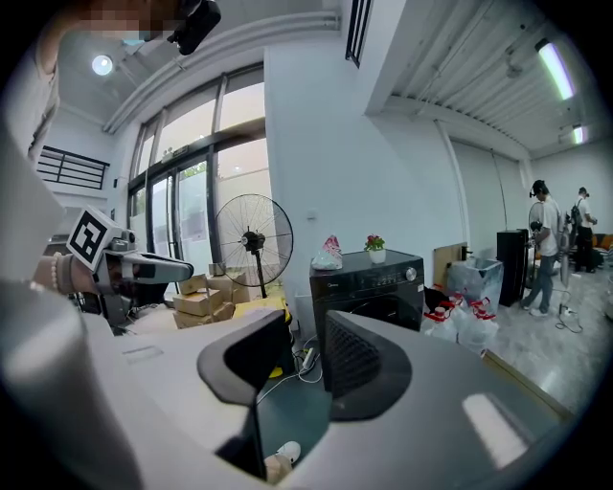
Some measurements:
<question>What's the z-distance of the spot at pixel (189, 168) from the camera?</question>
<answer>5.9 feet</answer>
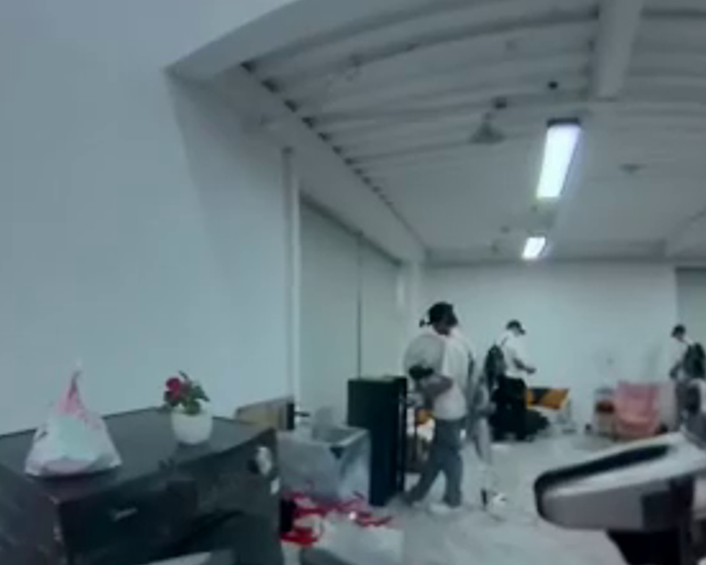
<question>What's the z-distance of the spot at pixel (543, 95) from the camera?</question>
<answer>7.4 feet</answer>
